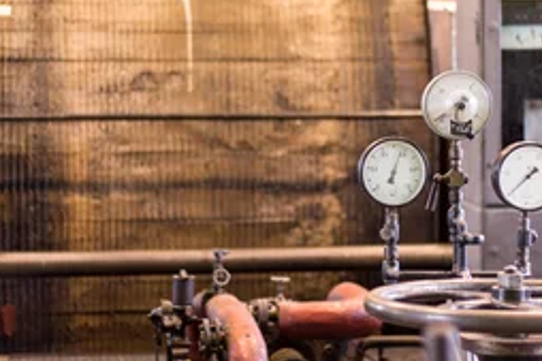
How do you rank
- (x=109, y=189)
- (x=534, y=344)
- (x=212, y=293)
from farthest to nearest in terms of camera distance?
(x=109, y=189), (x=212, y=293), (x=534, y=344)

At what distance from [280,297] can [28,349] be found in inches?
61.3

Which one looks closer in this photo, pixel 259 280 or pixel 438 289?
pixel 438 289

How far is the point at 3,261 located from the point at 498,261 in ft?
6.25

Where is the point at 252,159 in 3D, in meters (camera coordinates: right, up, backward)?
(-0.07, 0.09, -6.72)

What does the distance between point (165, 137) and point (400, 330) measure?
1.21 m

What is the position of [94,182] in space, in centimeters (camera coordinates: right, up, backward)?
(-70, -1, -660)

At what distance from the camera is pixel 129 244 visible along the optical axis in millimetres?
6627

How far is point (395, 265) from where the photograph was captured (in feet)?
16.3

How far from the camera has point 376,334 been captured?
5784 millimetres

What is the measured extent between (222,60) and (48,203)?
3.04 ft

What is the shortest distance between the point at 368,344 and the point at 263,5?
1.76 meters

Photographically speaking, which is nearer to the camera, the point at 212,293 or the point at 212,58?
the point at 212,293

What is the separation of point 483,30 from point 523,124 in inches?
16.5

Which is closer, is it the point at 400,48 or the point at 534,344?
the point at 534,344

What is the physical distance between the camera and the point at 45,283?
6569mm

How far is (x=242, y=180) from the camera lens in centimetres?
672

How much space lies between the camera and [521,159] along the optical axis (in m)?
4.70

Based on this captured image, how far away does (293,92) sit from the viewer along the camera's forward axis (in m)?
6.77

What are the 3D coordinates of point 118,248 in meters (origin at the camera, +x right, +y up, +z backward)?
(-0.61, -0.27, -6.62)

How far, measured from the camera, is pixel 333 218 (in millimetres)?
6759

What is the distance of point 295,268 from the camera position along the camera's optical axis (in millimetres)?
6391

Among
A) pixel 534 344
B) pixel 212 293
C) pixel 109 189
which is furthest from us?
pixel 109 189
